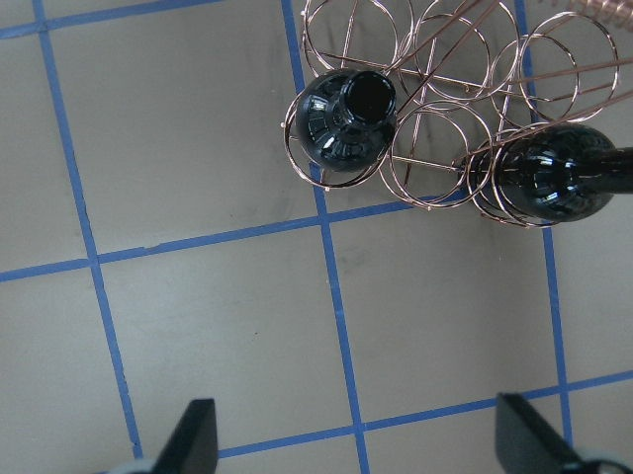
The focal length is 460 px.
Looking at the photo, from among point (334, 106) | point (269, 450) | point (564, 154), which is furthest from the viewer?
point (269, 450)

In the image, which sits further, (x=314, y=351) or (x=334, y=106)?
(x=314, y=351)

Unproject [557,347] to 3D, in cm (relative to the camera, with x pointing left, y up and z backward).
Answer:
(-26.8, -12.4, -51.5)

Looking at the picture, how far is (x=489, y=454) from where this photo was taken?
0.526 metres

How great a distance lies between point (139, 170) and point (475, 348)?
0.407 meters

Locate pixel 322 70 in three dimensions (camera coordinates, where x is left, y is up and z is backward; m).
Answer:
(-0.004, 0.170, -0.468)

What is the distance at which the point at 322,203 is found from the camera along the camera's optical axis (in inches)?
19.03

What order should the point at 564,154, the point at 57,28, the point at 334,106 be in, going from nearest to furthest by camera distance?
1. the point at 334,106
2. the point at 564,154
3. the point at 57,28

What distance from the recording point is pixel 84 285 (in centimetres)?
48.2

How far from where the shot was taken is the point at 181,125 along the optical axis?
0.467 metres

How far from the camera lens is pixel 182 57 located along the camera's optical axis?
1.506 ft

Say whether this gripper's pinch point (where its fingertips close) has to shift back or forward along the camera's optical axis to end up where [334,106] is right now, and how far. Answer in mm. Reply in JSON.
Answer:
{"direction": "forward", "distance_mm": 105}

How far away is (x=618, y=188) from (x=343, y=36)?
0.304 m

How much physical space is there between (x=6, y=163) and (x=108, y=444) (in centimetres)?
31.8

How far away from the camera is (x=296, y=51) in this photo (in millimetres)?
464

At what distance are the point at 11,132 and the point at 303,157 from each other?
0.294 metres

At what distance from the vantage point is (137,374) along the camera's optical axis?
49.6 centimetres

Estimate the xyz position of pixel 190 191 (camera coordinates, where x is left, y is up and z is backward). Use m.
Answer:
(0.132, 0.048, -0.475)

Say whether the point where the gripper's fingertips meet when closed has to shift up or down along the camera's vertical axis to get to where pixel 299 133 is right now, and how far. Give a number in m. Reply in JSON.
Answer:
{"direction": "up", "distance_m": 0.130}

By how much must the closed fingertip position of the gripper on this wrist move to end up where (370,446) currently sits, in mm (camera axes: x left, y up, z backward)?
(-47, -179, -358)

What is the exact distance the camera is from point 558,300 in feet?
1.668

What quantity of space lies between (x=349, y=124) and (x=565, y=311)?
15.91 inches

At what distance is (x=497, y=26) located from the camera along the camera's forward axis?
470 mm

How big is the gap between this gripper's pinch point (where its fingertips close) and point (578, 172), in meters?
0.231

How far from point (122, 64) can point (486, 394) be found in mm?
523

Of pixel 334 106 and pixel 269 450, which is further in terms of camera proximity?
pixel 269 450
